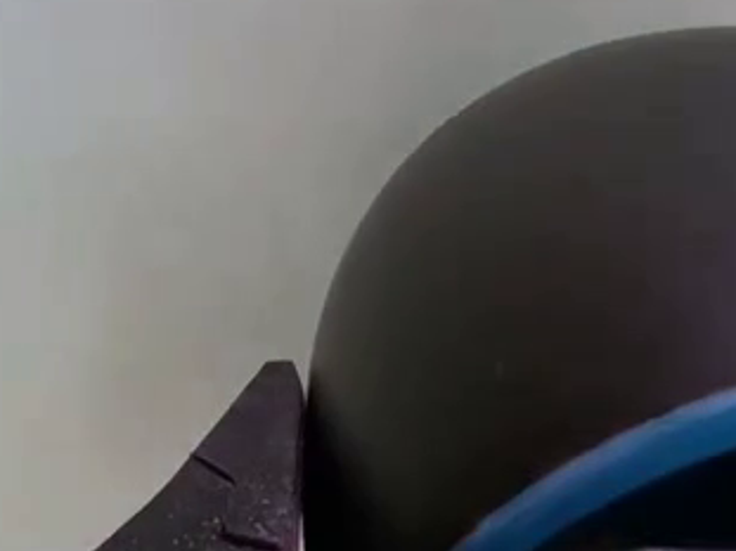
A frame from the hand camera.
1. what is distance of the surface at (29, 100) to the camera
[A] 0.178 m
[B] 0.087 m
[A]
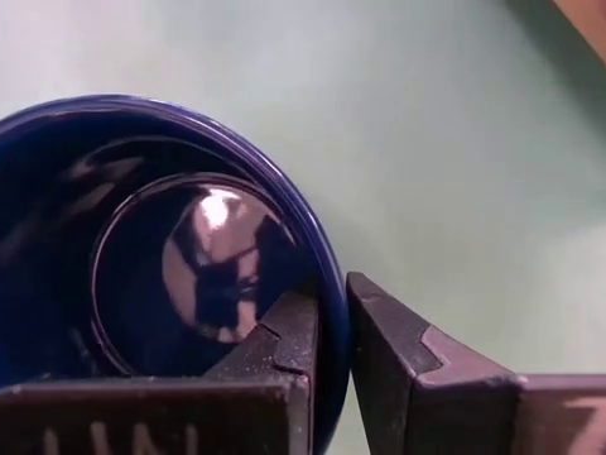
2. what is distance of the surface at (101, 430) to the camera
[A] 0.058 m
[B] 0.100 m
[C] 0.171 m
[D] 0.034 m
[D]
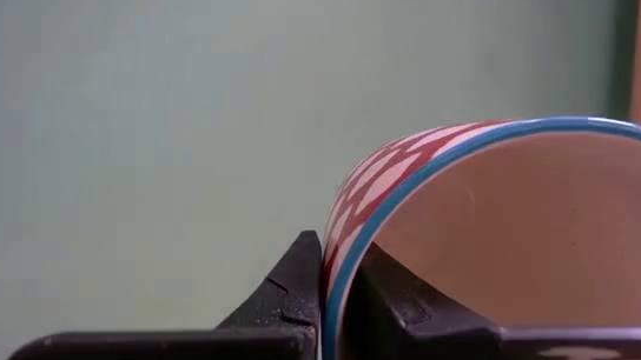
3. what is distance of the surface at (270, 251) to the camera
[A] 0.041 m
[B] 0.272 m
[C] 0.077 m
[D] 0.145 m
[B]
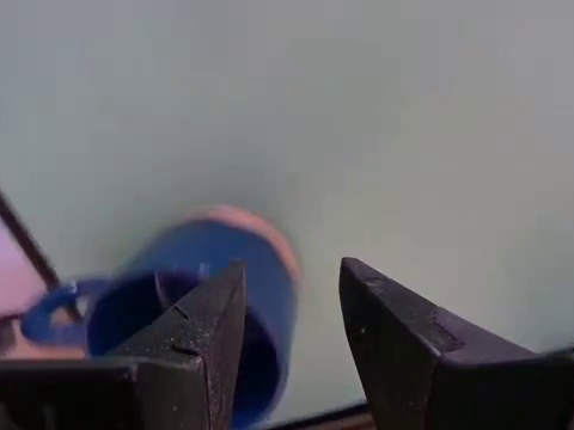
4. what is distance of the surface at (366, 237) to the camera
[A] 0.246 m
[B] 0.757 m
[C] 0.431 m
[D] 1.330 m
[A]
